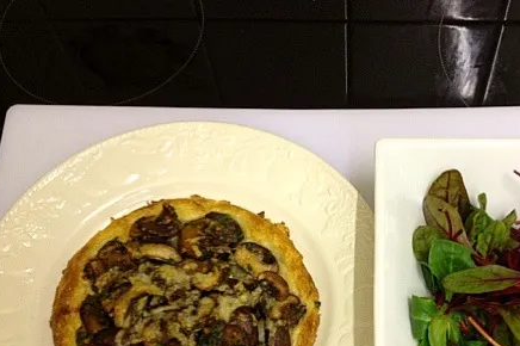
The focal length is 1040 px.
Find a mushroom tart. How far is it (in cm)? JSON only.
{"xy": [185, 317], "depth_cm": 69.0}
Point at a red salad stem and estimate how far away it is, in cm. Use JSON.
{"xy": [499, 345], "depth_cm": 63.8}
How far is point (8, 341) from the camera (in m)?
0.685
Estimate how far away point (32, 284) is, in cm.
70.8
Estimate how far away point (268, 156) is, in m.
0.744
